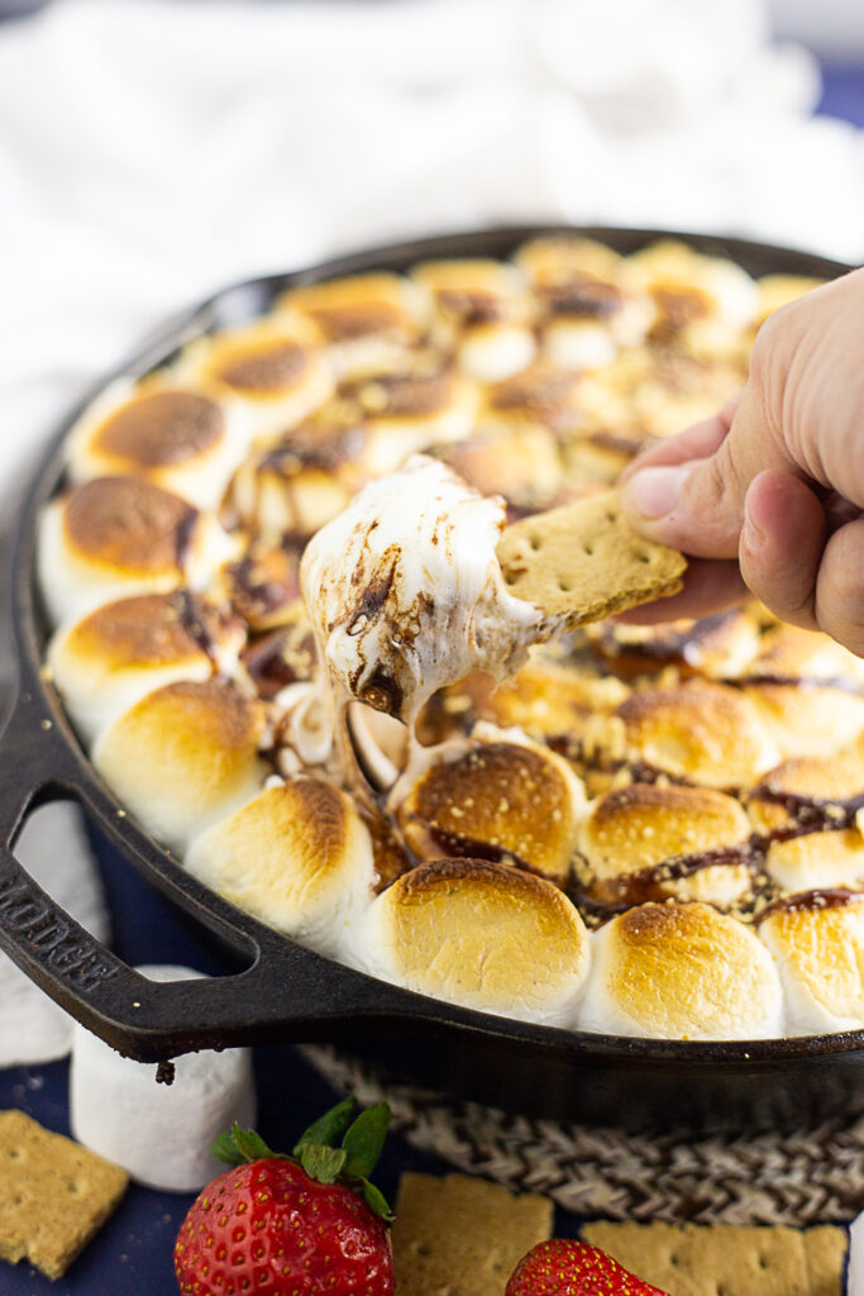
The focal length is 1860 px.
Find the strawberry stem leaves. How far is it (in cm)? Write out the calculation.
Location: (324, 1149)
Edge pixels: (213, 1143), (380, 1152)
Apparent size = sqrt((380 - 213)^2 + (1152 - 1143)^2) = 167 px
Physical size ≈ 2.5 cm
Depth = focal length * physical size / apparent size = 1860 * 2.5 / 167 = 27.8 cm
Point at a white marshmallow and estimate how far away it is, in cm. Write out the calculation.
Location: (158, 1110)
Edge pixels: (70, 1084), (254, 1123)
Apparent size = sqrt((254 - 70)^2 + (1123 - 1084)^2) = 188 px
Physical size ≈ 3.0 cm
Depth = focal length * physical size / apparent size = 1860 * 3.0 / 188 = 29.7 cm
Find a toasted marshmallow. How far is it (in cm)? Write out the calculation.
Location: (413, 590)
Edge pixels: (401, 716), (425, 457)
Apparent size = sqrt((425 - 401)^2 + (716 - 457)^2) = 260 px
Physical size ≈ 3.9 cm
Depth = focal length * physical size / apparent size = 1860 * 3.9 / 260 = 27.9 cm
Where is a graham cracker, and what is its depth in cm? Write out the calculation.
Location: (586, 561)
Edge pixels: (497, 552), (683, 571)
Apparent size = sqrt((683 - 497)^2 + (571 - 552)^2) = 187 px
Physical size ≈ 3.0 cm
Depth = focal length * physical size / apparent size = 1860 * 3.0 / 187 = 29.8 cm
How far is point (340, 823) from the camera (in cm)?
30.4
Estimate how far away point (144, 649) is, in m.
0.33
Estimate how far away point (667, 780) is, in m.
0.32
